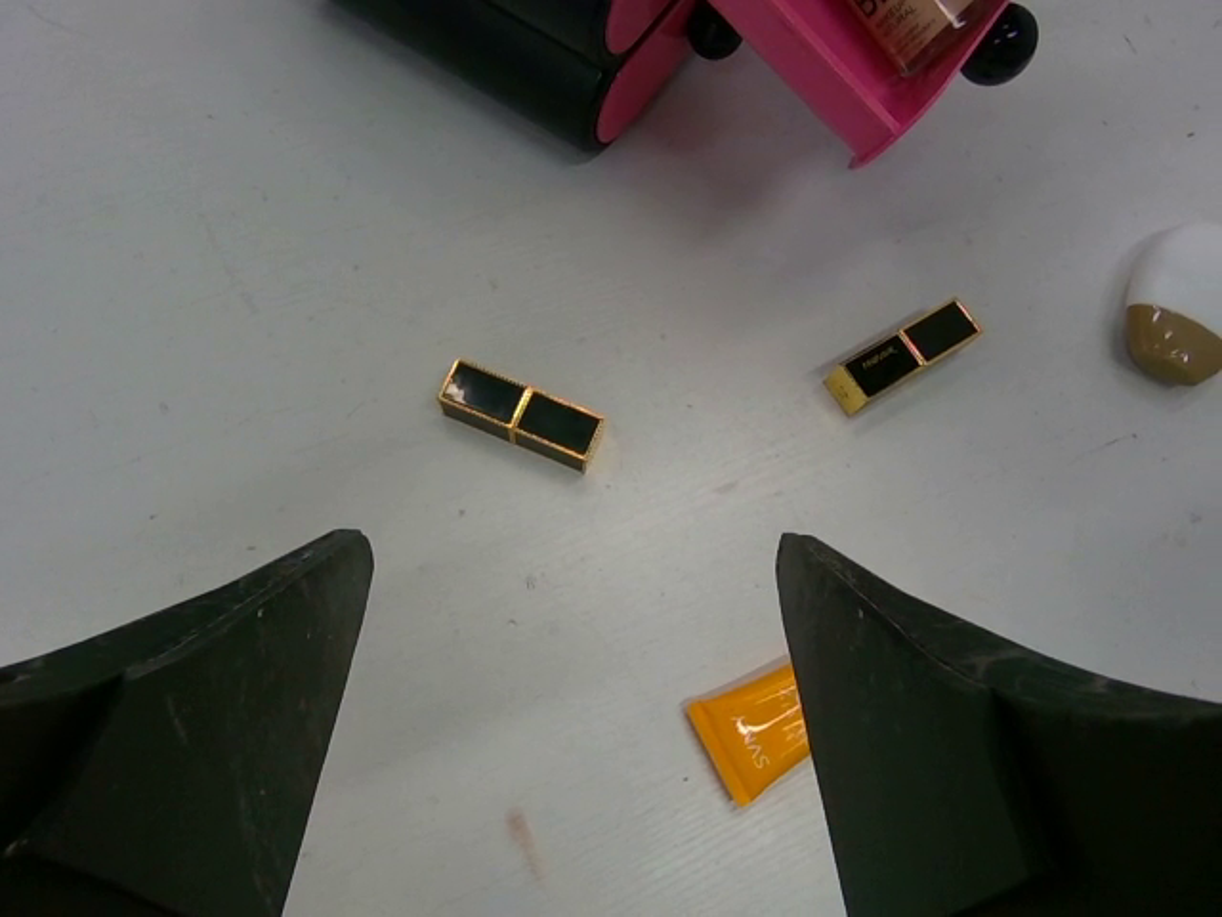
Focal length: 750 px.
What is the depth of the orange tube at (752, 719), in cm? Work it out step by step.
Real span ~ 4.1 cm
Edges: (735, 684), (782, 776)
Span in the image = sqrt((782 - 735)**2 + (776 - 684)**2) = 103 px
Depth = focal length * real span / span in the image = 750 * 4.1 / 103 = 29.9 cm
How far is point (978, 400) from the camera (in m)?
0.380
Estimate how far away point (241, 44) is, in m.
0.410
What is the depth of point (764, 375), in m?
0.376
